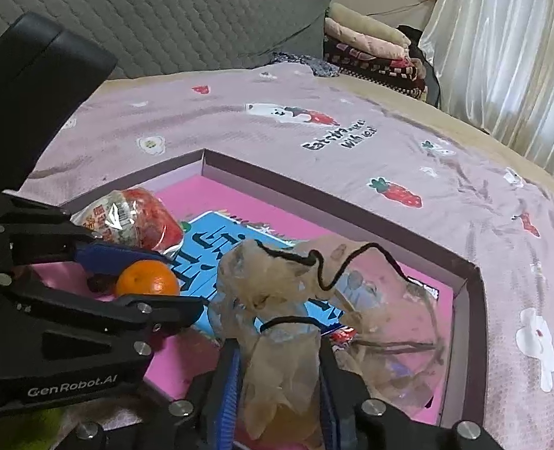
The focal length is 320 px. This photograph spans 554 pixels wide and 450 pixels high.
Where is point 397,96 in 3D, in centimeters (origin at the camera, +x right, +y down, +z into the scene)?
(55.1, -61.3, 131.5)

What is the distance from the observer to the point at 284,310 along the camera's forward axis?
107 millimetres

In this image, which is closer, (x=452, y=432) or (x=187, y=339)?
(x=452, y=432)

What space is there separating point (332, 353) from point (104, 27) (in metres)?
0.89

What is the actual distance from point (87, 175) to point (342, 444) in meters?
0.34

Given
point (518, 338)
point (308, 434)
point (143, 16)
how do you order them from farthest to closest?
point (143, 16)
point (518, 338)
point (308, 434)

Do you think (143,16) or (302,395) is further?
(143,16)

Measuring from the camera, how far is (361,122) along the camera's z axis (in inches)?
25.56

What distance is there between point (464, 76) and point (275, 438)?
9.067ft

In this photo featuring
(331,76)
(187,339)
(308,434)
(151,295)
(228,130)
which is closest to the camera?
(308,434)

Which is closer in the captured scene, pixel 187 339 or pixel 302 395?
pixel 302 395

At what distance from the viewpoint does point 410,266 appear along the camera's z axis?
0.865 ft

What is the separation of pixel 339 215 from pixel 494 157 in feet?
2.81

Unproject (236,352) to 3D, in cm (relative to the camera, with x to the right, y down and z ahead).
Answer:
(-1.4, 4.2, 10.0)

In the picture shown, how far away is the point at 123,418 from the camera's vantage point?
118 millimetres

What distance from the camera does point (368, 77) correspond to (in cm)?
170.1

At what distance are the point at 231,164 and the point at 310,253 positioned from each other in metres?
0.23

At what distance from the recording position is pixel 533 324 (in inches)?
9.06

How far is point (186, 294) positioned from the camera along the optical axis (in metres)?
0.19

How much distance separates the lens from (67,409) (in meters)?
0.11

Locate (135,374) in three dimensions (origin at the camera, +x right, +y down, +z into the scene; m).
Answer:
(-0.051, 0.052, 0.096)

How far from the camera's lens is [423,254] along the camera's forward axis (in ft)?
0.86

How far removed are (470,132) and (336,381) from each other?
52.45 inches
